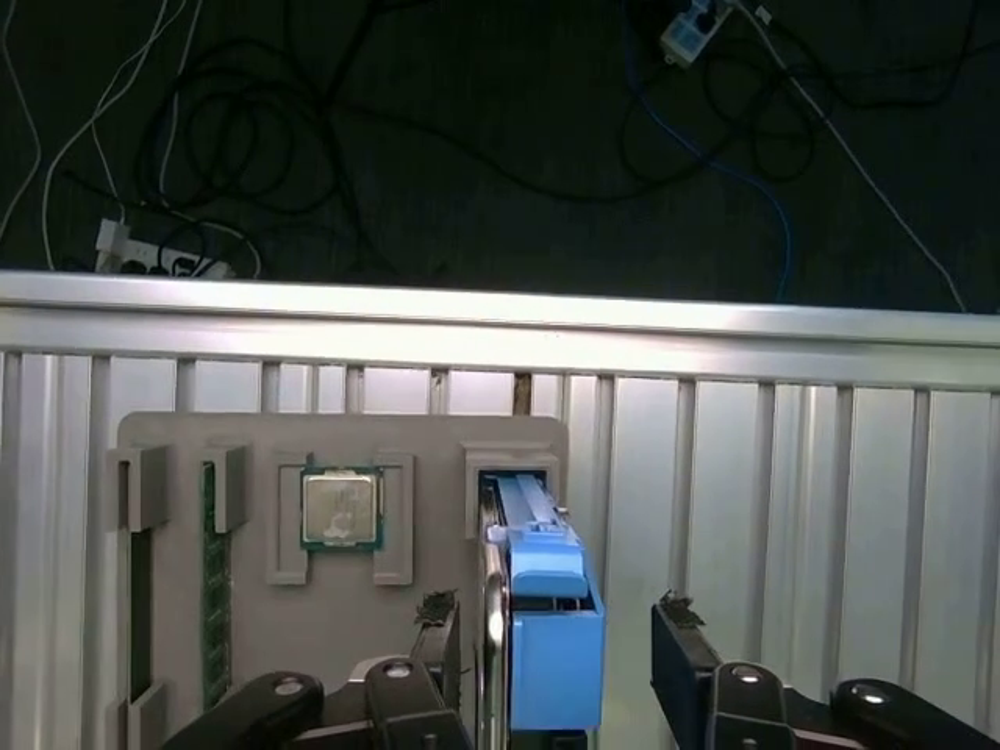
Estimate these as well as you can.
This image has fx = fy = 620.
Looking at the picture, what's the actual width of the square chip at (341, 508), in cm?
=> About 3.4 cm.
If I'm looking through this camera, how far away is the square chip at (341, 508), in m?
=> About 0.272 m.
